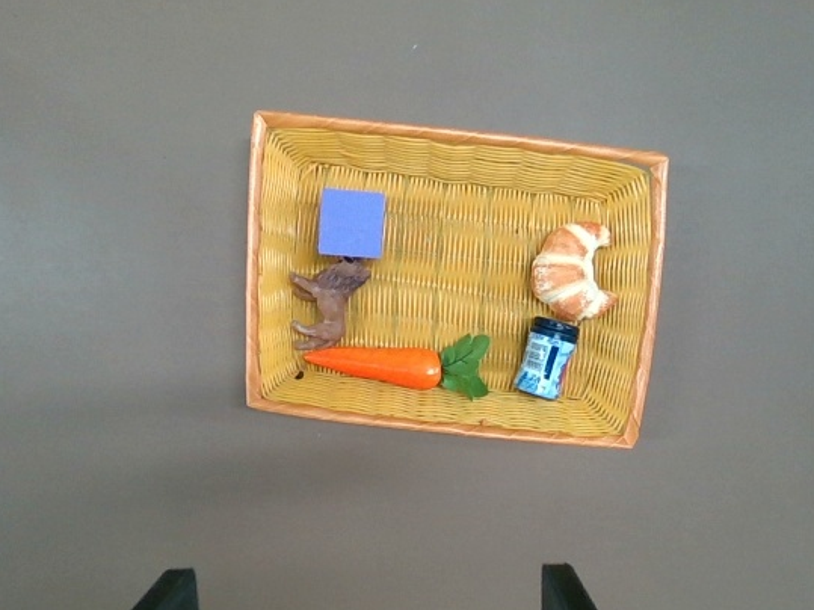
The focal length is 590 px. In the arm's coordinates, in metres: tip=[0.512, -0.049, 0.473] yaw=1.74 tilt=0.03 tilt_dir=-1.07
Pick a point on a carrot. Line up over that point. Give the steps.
Carrot: at (413, 367)
Where the gripper would land: (408, 366)
Error right in the picture ≈ 0.005 m
Error up in the picture ≈ -0.002 m
Picture right, in the arm's axes = (cos(yaw), sin(yaw)) = (cos(1.74), sin(1.74)) = (-0.168, 0.986)
Picture up, in the arm's axes = (-sin(yaw), cos(yaw)) = (-0.986, -0.168)
Move = error right × picture right + error up × picture up = 0.005 × (-0.168, 0.986) + (-0.002) × (-0.986, -0.168) = (0.001, 0.005) m
New position = tip + move = (0.512, -0.049) + (0.001, 0.005) = (0.513, -0.044) m
Length of the move = √(0.001² + 0.005²) = 0.005 m
Already lined up (within 0.02 m)? 0.005 < 0.02, so yes
